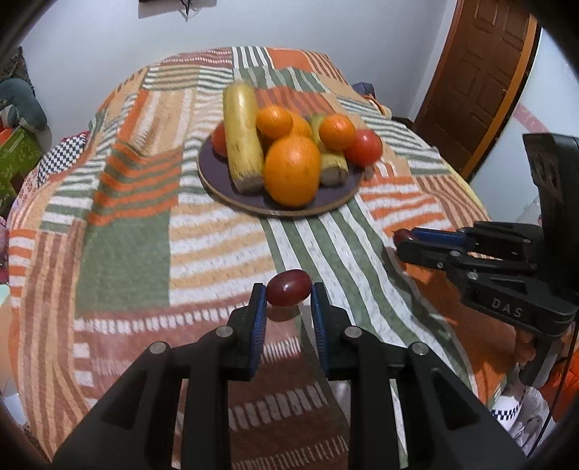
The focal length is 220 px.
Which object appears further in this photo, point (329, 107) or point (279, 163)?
point (329, 107)

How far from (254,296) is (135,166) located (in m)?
0.245

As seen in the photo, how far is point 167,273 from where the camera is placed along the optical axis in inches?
6.05

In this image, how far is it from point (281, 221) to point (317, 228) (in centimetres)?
3.2

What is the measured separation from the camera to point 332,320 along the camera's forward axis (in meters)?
0.086

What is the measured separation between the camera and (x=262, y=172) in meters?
0.181

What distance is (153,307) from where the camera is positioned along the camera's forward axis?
13.4 centimetres

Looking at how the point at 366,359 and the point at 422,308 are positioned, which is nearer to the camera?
the point at 366,359

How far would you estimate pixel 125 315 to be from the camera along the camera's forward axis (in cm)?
12.3

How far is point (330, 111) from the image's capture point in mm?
364

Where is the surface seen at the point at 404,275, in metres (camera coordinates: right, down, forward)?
(0.099, 0.036, 0.172)

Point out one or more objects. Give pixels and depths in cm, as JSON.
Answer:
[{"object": "plate", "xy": [217, 181], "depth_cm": 20.6}, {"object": "small red fruit", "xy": [288, 287], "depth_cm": 11.2}, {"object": "striped blanket", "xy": [123, 250], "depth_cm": 15.7}, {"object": "orange", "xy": [291, 170], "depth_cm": 16.7}]

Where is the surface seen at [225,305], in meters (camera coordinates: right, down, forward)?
(-0.045, 0.050, 0.145)

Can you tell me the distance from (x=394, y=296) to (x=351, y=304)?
40mm

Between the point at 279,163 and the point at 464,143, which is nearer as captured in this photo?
the point at 279,163

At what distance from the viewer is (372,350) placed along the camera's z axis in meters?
0.065

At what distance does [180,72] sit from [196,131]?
0.755 ft

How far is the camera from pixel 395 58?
3.988ft
